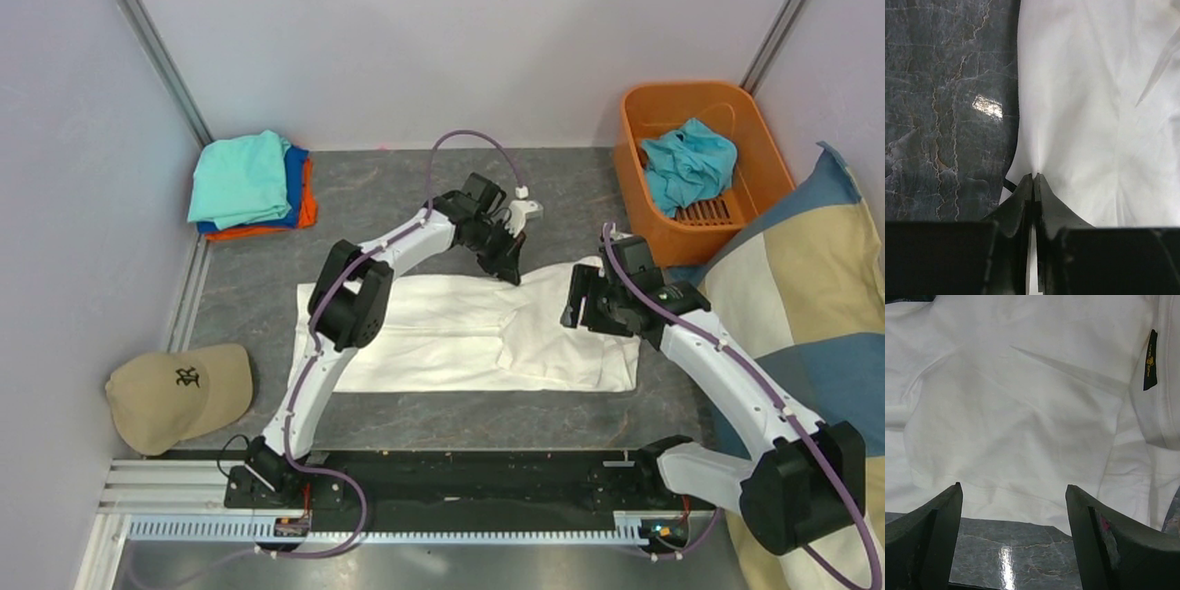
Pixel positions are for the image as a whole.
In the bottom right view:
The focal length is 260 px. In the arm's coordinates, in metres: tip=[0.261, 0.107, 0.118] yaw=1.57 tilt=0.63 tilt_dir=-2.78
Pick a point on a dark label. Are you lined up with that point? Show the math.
Dark label: pixel (1150, 361)
Where the gripper would land if lowered straight down: (1042, 446)
Gap right in the picture ≈ 0.084 m
Gap up in the picture ≈ 0.075 m
Picture right, in the arm's axes = (cos(yaw), sin(yaw)) = (cos(1.57), sin(1.57)) = (0.001, 1.000)
Picture up, in the arm's axes = (-sin(yaw), cos(yaw)) = (-1.000, 0.001)
Move = gap right × picture right + gap up × picture up = 0.084 × (0.001, 1.000) + 0.075 × (-1.000, 0.001) = (-0.075, 0.084) m
Target = tip + move = (0.261, 0.107) + (-0.075, 0.084) = (0.186, 0.191) m
Length of the move = √((-0.075)² + 0.084²) = 0.113 m
Lined up (within 0.02 m)? 0.113 ≥ 0.02, so no
